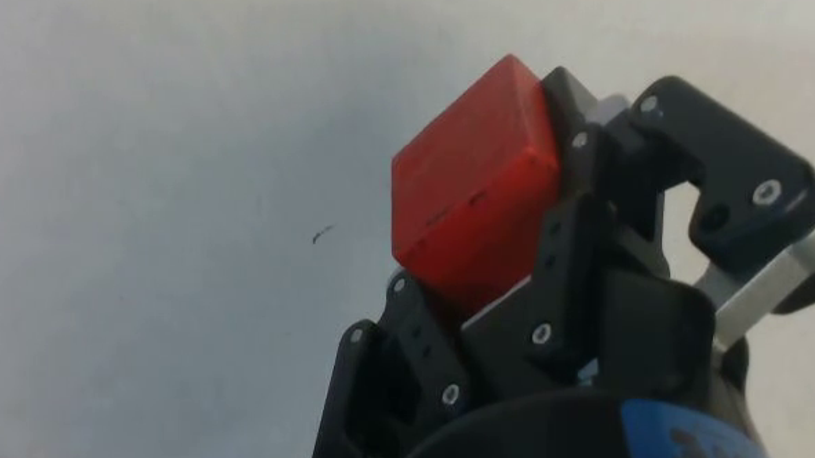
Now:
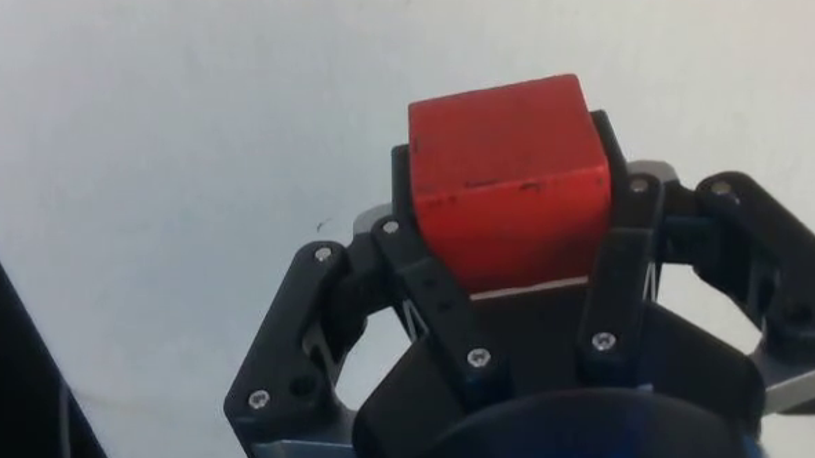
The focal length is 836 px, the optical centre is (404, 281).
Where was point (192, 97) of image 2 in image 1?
[149, 37]
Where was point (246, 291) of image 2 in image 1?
[211, 323]
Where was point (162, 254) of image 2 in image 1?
[99, 266]
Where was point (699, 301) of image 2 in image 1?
out of view
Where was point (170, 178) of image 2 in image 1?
[114, 157]
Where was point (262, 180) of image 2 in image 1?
[242, 165]
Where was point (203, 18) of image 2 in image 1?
out of view
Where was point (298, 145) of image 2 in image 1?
[294, 117]
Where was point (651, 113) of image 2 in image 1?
[788, 93]
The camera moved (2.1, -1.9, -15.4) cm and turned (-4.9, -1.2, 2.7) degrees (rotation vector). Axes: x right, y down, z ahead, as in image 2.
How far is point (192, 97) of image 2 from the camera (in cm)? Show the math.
Same point in image 1: (149, 37)
Lens distortion: small
With the camera's turn undone = (149, 37) rotated by (4.9, 1.2, -2.7) degrees = (148, -29)
Disparity in y = -29 − 97 = -126 px
Pixels from centre = -29 − 281 = -310 px
Depth = (focal length × move down − pixels from centre × move ahead) ÷ disparity = (836 × (-1.9) − (-310) × (-15.4)) ÷ (-126) = (-1588.4 − 4774) ÷ (-126) = -6362.4 ÷ (-126) = 50.5 cm
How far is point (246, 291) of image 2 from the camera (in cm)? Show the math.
Same point in image 1: (211, 323)
Lens distortion: small
With the camera's turn undone = (211, 323) rotated by (4.9, 1.2, -2.7) degrees = (230, 260)
Disparity in y = 260 − 291 = -31 px
Pixels from centre = 260 − 281 = -21 px
Depth = (focal length × move down − pixels from centre × move ahead) ÷ disparity = (836 × (-1.9) − (-21) × (-15.4)) ÷ (-31) = (-1588.4 − 323.4) ÷ (-31) = -1911.8 ÷ (-31) = 61.7 cm
